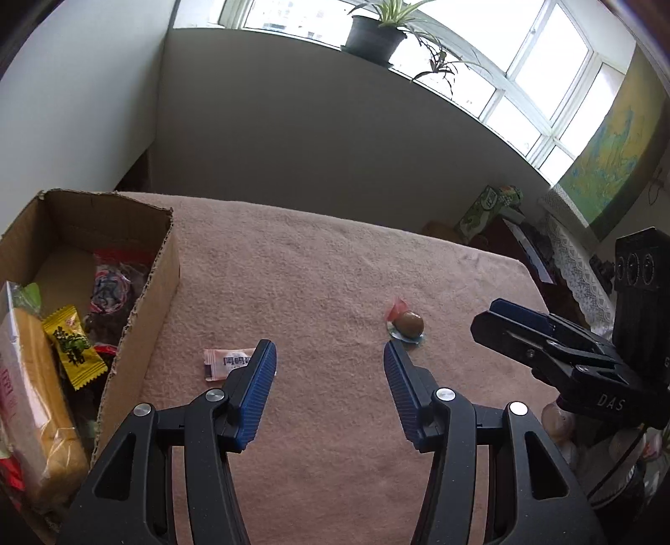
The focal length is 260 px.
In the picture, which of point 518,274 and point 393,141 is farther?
point 393,141

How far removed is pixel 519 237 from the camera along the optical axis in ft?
2.49

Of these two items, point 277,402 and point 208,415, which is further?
point 277,402

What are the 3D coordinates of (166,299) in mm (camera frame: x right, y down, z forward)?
(-113, 15, 151)

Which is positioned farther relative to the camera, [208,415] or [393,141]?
[393,141]

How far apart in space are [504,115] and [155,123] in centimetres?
197.6

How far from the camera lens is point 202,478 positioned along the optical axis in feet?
0.13

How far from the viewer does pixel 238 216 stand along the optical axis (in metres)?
0.24

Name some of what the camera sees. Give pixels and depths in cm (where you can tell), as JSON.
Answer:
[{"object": "full cardboard box", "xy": [137, 302], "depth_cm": 10.0}, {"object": "pink sachet", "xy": [228, 363]}, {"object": "pink cloth", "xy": [335, 273], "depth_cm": 23.9}]

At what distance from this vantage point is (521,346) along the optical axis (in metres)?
0.10

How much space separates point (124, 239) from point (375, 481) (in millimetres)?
250

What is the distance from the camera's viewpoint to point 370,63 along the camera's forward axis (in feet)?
1.49

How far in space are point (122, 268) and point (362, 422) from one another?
20.2cm

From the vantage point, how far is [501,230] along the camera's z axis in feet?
2.50

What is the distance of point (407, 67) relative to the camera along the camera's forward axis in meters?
1.02

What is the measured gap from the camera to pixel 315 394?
0.16m

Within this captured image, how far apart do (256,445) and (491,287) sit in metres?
0.36

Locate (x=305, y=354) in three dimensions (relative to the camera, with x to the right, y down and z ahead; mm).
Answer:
(-18, 55, 180)
